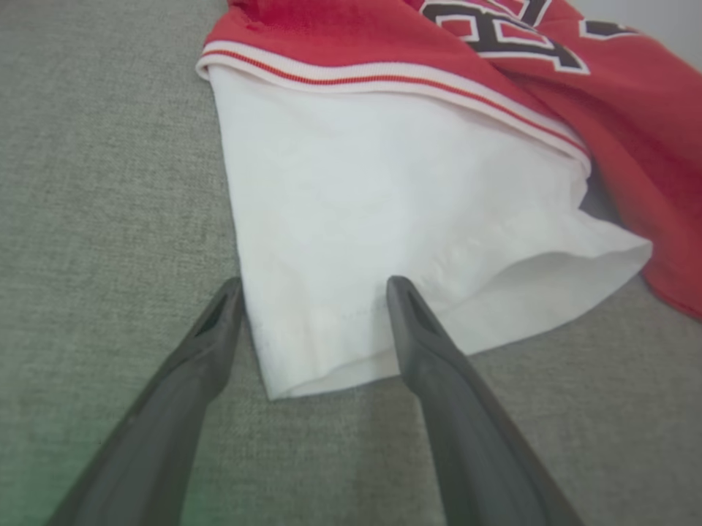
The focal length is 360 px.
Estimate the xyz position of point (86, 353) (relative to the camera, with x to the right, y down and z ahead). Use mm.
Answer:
(-66, 23, 81)

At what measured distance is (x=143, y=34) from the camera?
5.61 inches

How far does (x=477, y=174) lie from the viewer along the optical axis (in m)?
0.131

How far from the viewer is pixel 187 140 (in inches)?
4.72

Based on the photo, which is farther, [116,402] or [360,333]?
[360,333]

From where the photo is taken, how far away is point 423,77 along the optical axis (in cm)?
14.6

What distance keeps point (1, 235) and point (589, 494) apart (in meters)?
0.184

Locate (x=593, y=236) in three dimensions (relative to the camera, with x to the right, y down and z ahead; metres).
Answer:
(0.073, -0.008, 0.114)

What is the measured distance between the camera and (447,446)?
0.231ft

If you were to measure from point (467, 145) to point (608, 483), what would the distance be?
118 mm

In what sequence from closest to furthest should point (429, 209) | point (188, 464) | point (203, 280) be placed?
point (188, 464) → point (203, 280) → point (429, 209)

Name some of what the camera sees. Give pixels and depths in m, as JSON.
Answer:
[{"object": "white sleeve", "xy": [370, 190], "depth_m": 0.128}]

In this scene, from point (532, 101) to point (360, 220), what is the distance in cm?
8.8

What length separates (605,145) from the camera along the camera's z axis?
141 millimetres

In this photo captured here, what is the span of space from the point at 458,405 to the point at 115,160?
0.120m

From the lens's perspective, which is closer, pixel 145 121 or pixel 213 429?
pixel 213 429

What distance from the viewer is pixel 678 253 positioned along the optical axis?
0.142 meters

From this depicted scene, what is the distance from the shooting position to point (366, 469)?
9.1 centimetres
